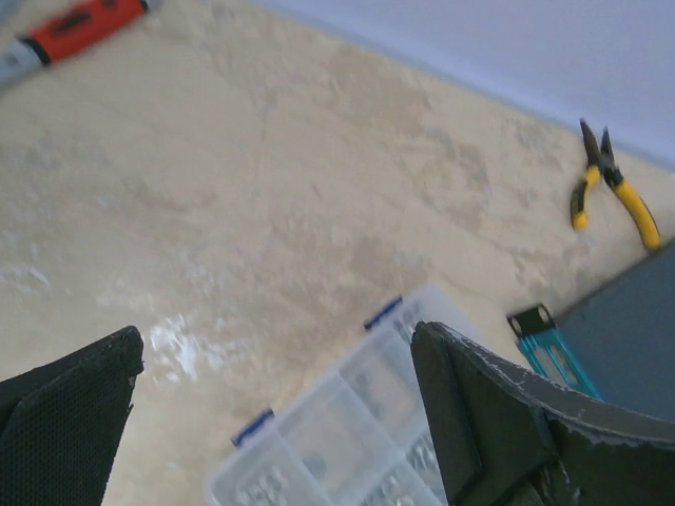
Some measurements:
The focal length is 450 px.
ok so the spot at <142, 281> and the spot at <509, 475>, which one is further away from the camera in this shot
the spot at <142, 281>
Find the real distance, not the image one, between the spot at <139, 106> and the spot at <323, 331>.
23cm
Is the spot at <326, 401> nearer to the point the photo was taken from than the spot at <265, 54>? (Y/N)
Y
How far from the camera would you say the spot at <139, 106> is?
35cm
